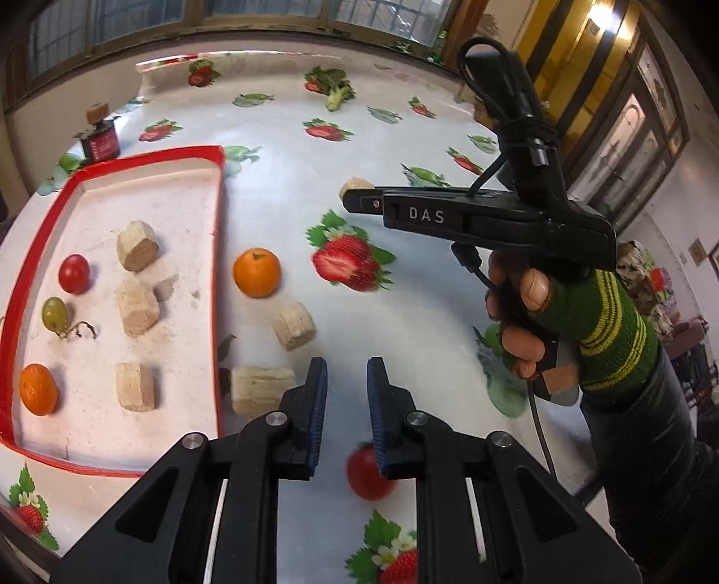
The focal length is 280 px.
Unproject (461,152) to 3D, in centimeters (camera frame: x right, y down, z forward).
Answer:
(23.6, -28.7, 47.3)

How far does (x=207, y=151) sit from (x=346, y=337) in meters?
0.246

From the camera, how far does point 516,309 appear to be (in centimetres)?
15.0

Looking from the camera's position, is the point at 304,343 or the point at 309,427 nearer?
the point at 309,427

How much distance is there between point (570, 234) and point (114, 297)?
28.9 cm

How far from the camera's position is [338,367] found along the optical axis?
18.2 cm

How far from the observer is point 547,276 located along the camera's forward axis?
106mm

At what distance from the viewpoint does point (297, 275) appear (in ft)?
0.707

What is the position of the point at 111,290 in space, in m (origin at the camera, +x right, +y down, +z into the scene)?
(-0.186, -0.003, 0.162)

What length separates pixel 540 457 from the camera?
0.555ft

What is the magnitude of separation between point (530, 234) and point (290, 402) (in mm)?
118

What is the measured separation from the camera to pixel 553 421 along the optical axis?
192 millimetres

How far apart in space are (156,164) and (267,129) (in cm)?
17.8

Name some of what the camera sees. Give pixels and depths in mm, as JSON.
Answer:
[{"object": "red tomato", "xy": [366, 475], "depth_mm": 140}]

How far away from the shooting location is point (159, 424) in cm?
12.8

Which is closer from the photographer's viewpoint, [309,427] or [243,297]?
[309,427]

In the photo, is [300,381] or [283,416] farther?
[300,381]

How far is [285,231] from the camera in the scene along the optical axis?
23.8 cm
